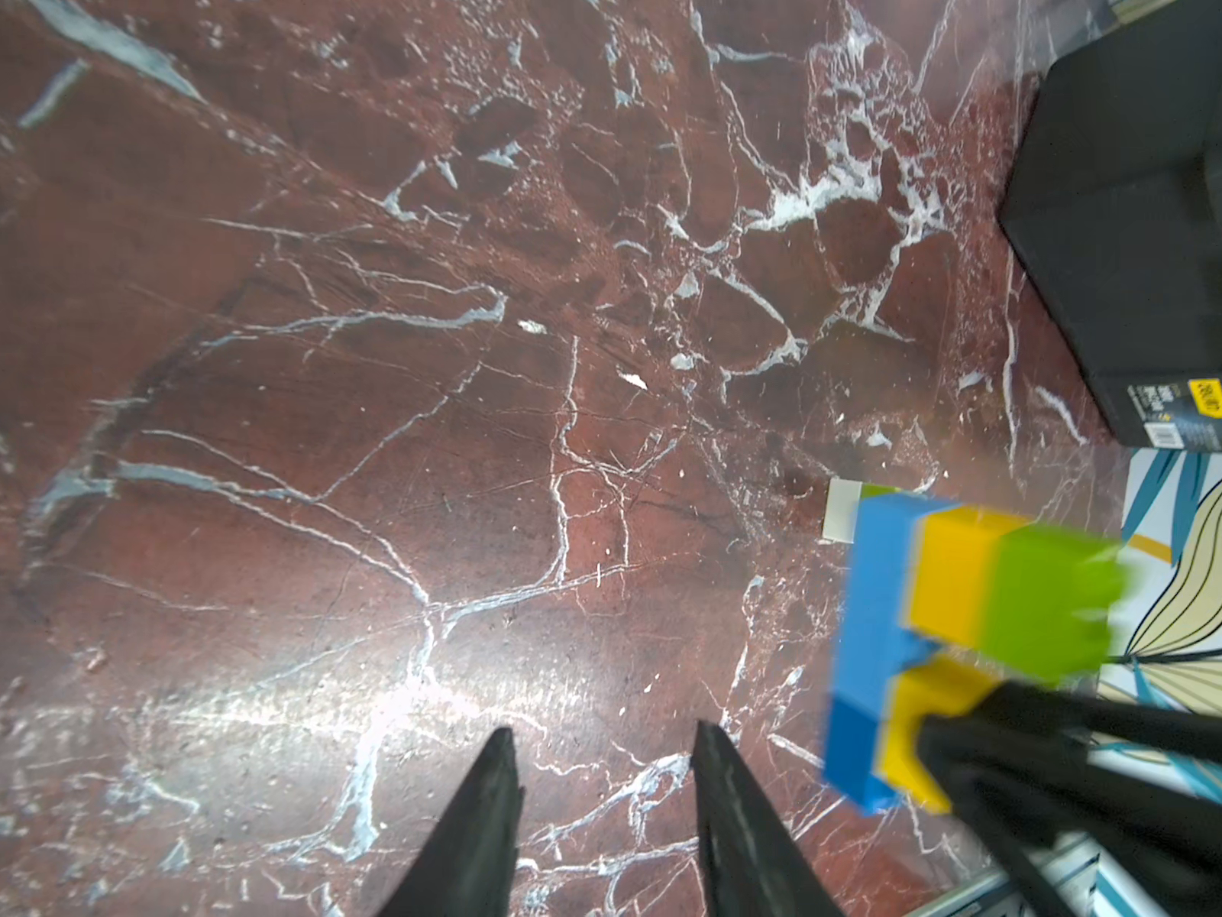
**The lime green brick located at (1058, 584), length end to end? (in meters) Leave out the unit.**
0.039

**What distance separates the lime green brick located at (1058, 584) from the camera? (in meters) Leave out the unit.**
0.136

